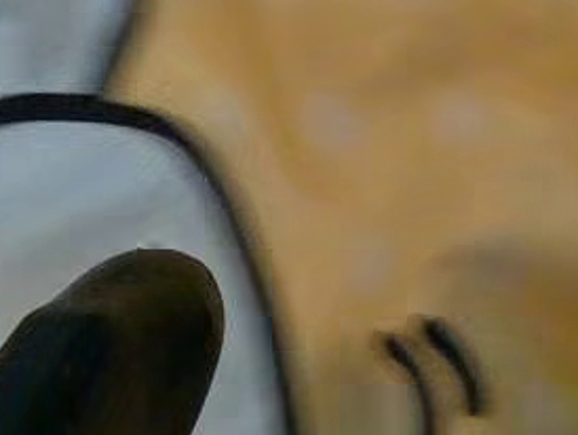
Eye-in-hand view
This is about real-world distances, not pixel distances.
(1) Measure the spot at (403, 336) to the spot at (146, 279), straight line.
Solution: Around 6cm
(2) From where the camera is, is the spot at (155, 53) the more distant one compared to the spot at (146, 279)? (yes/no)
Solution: Yes
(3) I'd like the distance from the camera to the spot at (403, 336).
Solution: Around 14cm
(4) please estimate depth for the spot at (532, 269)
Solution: Around 13cm
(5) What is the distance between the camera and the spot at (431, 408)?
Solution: Around 14cm
